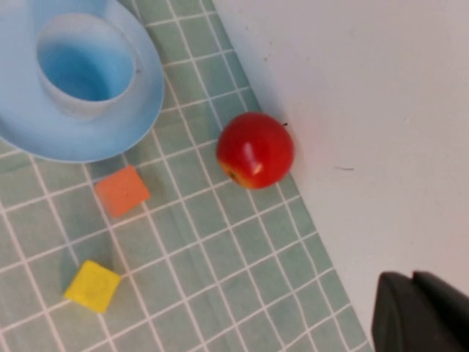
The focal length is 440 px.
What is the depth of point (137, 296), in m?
0.43
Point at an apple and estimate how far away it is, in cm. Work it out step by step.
Position in the image: (254, 147)
Endpoints: (228, 123), (282, 177)
Apparent size = sqrt((282 - 228)^2 + (177 - 123)^2) = 76 px
Physical size ≈ 8.1 cm
Depth = focal length * physical size / apparent size = 440 * 8.1 / 76 = 46.9 cm
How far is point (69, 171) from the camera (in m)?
0.43
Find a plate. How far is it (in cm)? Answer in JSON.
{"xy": [34, 126], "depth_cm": 41.4}
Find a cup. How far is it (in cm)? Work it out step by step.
Position in the image: (86, 58)
Endpoints: (45, 90), (123, 33)
Apparent size = sqrt((123 - 45)^2 + (90 - 33)^2) = 97 px
Physical size ≈ 8.2 cm
Depth = focal length * physical size / apparent size = 440 * 8.2 / 97 = 37.2 cm
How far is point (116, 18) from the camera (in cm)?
46.8
